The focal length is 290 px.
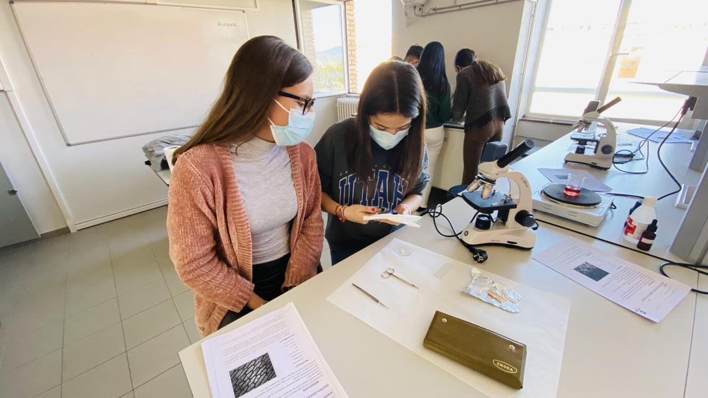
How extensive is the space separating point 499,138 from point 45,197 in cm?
421

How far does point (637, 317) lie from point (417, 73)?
0.96 m

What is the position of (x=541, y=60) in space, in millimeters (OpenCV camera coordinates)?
(1957, -1444, 2982)

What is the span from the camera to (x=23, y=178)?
8.19 feet

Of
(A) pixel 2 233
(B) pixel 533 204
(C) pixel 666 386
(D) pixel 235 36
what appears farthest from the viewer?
(D) pixel 235 36

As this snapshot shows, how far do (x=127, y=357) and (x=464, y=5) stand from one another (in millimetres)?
3744

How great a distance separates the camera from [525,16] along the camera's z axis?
2.54 metres

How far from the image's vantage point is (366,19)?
3977 mm

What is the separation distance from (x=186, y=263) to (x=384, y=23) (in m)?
3.83

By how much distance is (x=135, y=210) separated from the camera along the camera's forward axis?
3.10 m

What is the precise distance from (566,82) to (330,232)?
3119 millimetres

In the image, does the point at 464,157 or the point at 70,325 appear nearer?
the point at 70,325

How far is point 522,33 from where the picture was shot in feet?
8.55

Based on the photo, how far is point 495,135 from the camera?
8.57 feet

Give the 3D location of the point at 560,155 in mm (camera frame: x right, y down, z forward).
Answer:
(1420, -301, 1972)

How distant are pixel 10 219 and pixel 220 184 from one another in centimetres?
300

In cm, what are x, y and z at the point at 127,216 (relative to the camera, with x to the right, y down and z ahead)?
(-243, 18, 306)

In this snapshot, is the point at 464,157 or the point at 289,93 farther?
the point at 464,157

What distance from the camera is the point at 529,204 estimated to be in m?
0.97

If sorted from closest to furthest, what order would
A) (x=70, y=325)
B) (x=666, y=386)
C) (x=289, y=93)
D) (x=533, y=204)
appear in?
(x=666, y=386), (x=289, y=93), (x=533, y=204), (x=70, y=325)

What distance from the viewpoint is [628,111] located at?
2.79 meters

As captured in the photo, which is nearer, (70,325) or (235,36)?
(70,325)

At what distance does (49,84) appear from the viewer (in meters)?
2.40
